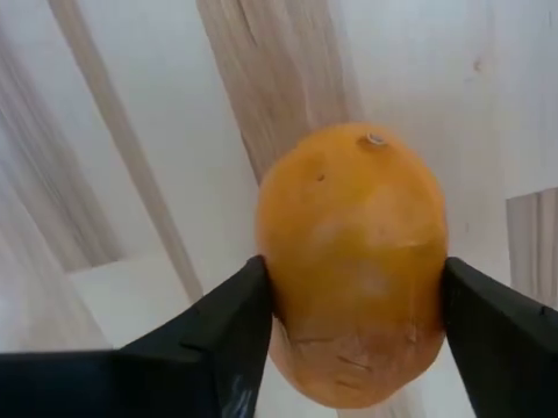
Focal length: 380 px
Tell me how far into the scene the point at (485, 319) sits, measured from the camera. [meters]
Seen from the camera, the point at (485, 319) lies at a depth of 0.073 meters.
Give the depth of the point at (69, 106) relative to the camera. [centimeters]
The point at (69, 106) appears at a camera distance of 13.2 centimeters.
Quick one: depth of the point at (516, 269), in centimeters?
From where the picture was taken, the point at (516, 269) is about 14.1 centimeters away.
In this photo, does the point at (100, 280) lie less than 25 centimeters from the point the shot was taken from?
yep
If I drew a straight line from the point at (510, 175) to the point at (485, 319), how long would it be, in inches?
Measured point to point, the point at (510, 175) and the point at (485, 319) are 3.0 inches apart.
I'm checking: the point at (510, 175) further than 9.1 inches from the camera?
nope
